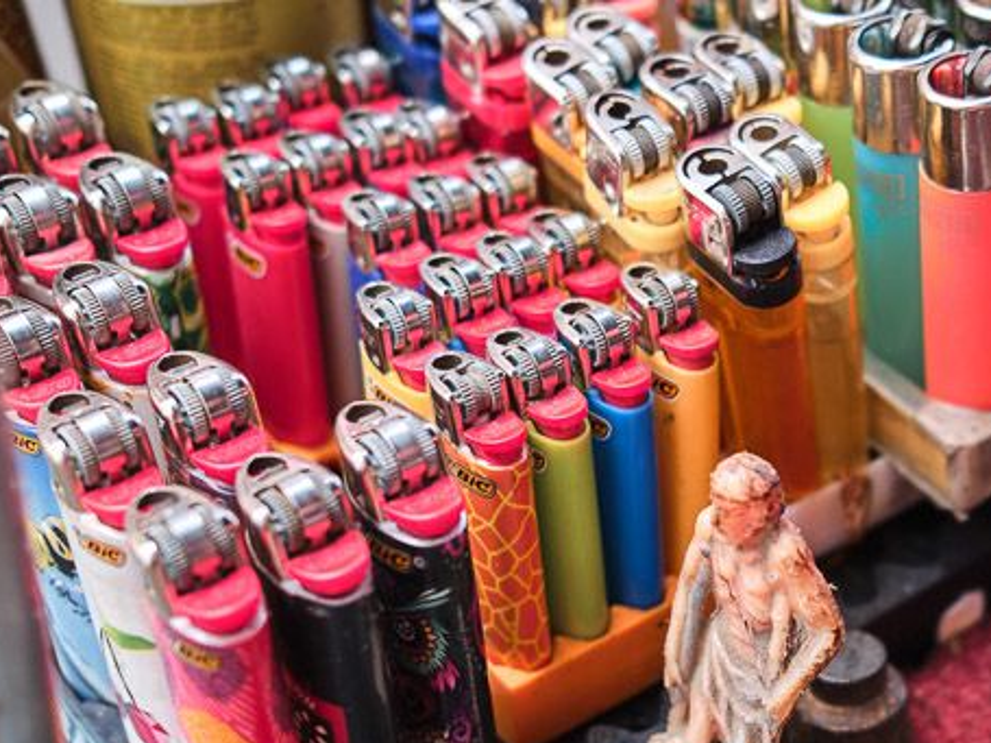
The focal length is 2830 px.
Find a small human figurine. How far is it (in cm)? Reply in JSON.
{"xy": [741, 652], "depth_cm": 52.0}
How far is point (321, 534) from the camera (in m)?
0.49
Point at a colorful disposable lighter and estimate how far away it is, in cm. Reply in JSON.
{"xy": [231, 704], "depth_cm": 48.4}
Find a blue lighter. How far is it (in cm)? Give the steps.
Location: (619, 447)
Edges: (595, 301), (645, 608)
Apparent span = √((645 - 595)² + (608 - 301)²) = 311 px
Physical span ≈ 5.9 cm
Depth = focal length · physical span / apparent span = 2830 · 5.9 / 311 = 53.7 cm
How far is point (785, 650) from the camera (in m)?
0.52
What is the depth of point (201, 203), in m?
0.58
